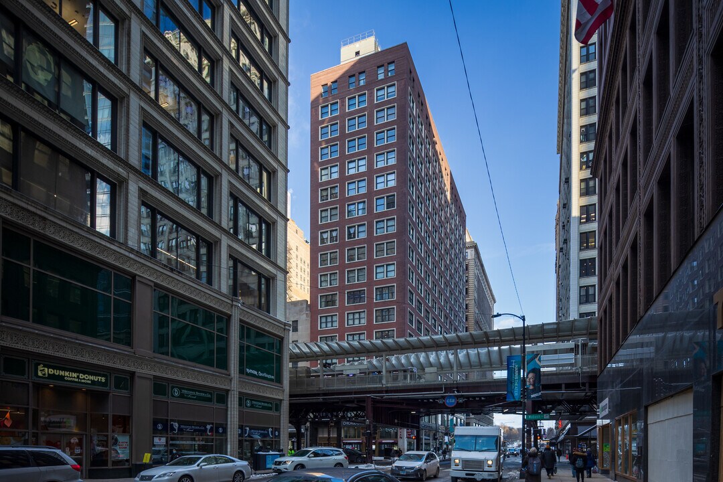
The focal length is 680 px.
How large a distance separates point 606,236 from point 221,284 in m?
21.4

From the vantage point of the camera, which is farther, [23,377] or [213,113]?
[213,113]

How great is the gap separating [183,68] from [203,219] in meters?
7.57

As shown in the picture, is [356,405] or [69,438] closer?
[69,438]

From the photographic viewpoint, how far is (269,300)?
42.8 metres

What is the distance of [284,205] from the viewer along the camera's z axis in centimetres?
4538

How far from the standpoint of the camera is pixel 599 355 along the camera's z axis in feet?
136

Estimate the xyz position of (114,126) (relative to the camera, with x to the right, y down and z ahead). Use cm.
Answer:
(-1034, -481, 2833)

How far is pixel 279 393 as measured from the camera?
43.0m

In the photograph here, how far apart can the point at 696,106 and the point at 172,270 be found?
23.4 meters

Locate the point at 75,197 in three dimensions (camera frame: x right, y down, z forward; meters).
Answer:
(-10.82, -1.66, 25.55)

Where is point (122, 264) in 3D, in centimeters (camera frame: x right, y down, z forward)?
(-966, 94, 2736)

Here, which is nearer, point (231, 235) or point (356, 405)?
point (231, 235)

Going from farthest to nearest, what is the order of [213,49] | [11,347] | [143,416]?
[213,49], [143,416], [11,347]

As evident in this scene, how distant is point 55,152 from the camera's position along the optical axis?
24.7 m

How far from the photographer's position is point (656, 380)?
710 inches

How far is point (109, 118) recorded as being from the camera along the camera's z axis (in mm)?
28062

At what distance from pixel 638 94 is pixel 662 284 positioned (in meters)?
7.37

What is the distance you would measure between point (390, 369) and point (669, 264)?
38218 millimetres

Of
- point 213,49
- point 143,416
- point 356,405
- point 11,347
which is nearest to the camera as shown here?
point 11,347

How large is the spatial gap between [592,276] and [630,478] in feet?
165

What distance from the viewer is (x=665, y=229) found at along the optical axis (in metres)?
20.1

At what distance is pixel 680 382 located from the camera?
14.7 meters
